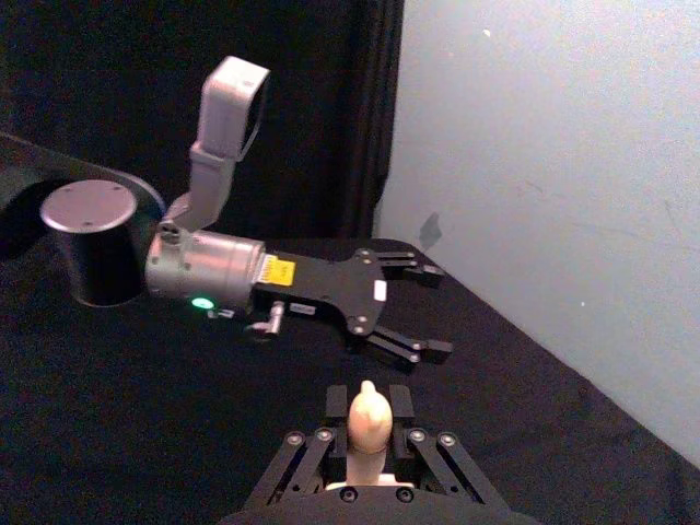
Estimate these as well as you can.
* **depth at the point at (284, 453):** 4.9 inches
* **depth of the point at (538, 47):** 21.1 inches
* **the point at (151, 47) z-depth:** 28.8 inches
